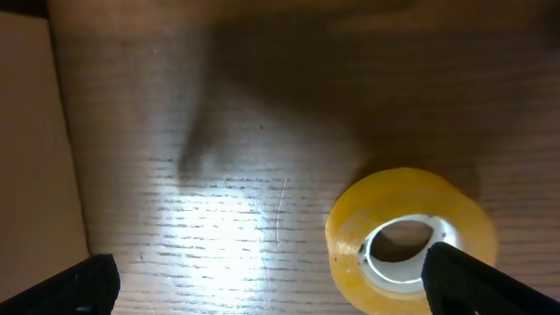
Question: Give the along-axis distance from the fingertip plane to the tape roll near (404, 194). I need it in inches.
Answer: approximately 0.6 inches

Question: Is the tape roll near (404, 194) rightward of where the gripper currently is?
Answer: yes

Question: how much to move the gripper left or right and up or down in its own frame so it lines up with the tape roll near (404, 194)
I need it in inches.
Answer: right 1.9 inches and up 0.8 inches

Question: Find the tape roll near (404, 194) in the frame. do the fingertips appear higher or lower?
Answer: lower

